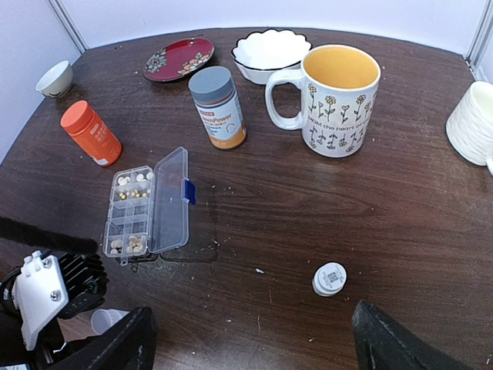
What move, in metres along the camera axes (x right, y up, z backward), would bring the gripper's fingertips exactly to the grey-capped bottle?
-0.039, 0.141, -0.201
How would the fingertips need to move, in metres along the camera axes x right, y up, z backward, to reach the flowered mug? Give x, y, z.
0.080, 0.136, -0.153
